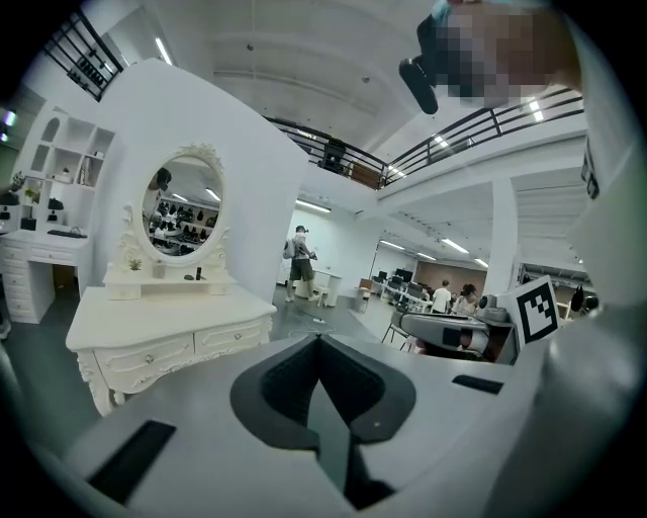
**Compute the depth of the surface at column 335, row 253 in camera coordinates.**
411.5 cm

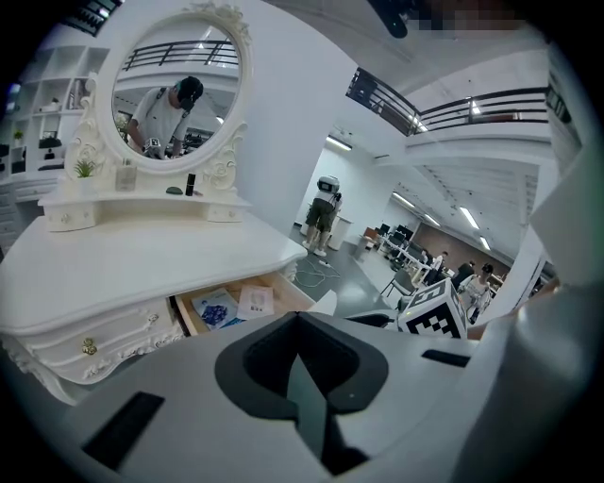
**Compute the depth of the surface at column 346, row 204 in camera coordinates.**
352.1 cm

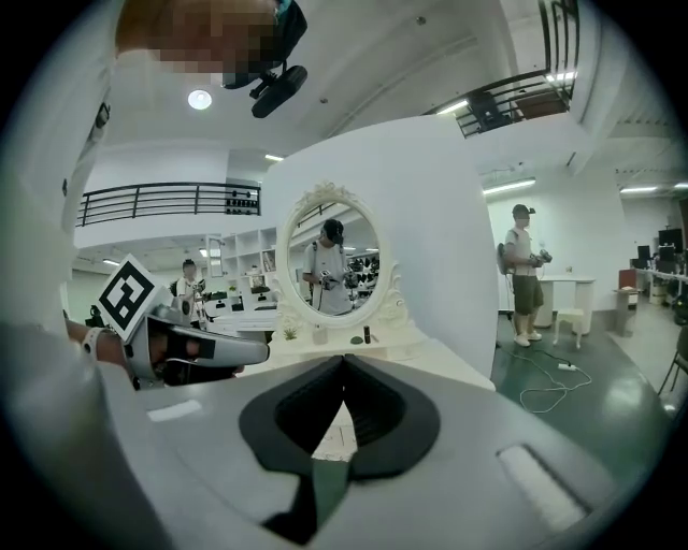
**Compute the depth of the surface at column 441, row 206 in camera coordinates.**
77.0 cm

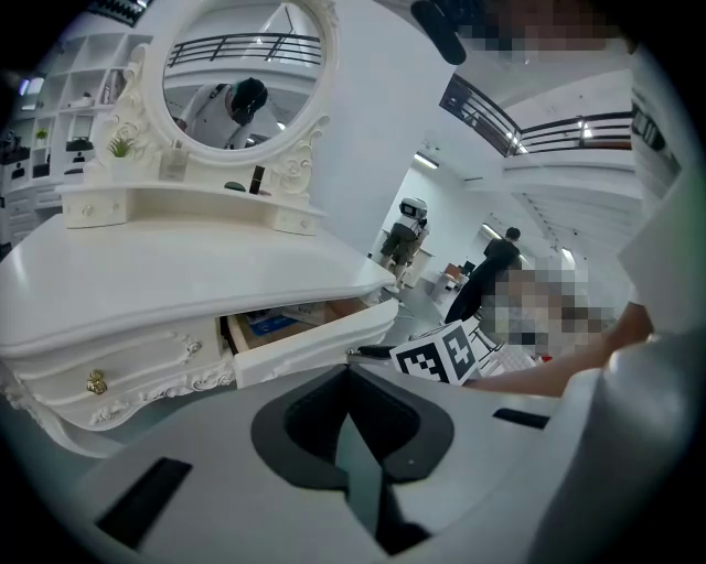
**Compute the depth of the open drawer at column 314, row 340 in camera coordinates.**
22.9 cm

